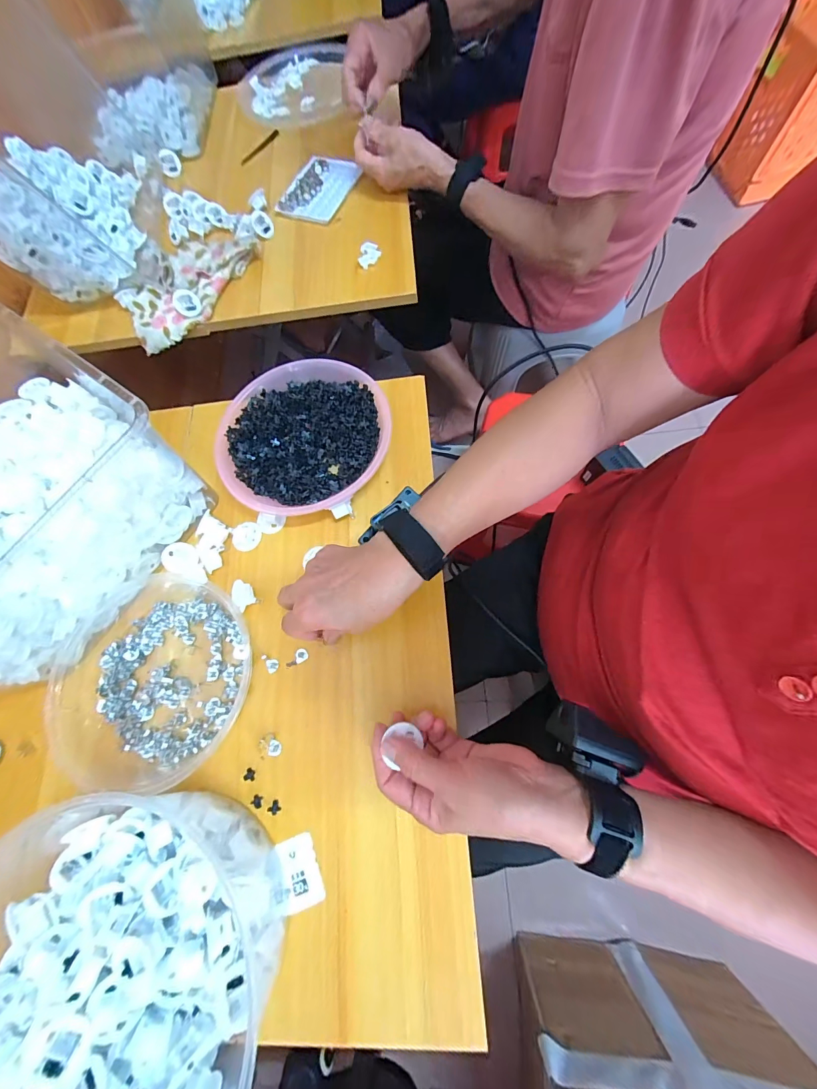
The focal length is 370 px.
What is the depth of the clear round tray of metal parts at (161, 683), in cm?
36.0
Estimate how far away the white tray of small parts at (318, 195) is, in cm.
58.2
